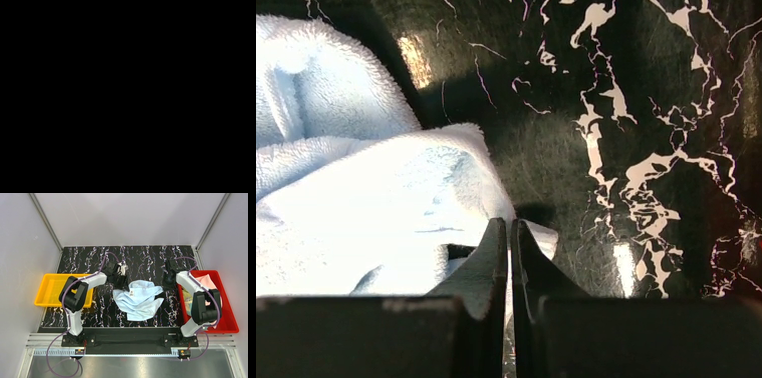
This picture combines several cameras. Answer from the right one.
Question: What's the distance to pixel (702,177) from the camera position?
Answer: It's 19.3 cm away.

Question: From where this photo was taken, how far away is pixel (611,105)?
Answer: Estimated at 18.0 cm.

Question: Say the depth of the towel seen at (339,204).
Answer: I'd estimate 18.1 cm.

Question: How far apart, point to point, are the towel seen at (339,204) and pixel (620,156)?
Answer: Close to 13.5 cm.

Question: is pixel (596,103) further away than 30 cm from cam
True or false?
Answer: False

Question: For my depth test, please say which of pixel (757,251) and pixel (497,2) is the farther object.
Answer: I think pixel (757,251).

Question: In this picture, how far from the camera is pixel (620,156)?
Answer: Depth: 19.3 cm.

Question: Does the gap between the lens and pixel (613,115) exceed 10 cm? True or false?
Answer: True

